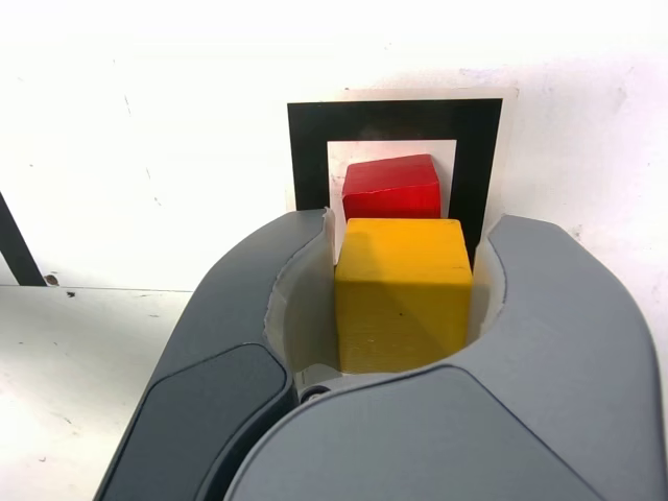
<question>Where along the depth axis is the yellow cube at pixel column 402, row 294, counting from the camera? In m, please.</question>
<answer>~0.121 metres</answer>
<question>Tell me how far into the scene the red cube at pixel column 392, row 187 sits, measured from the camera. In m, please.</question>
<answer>~0.167 metres</answer>
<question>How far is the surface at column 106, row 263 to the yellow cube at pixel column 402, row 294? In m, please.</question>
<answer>~0.205 metres</answer>
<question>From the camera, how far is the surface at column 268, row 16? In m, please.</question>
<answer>~0.174 metres</answer>
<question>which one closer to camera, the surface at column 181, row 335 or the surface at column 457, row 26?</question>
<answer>The surface at column 181, row 335</answer>
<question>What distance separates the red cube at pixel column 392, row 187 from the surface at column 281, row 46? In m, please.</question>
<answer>~0.081 metres</answer>
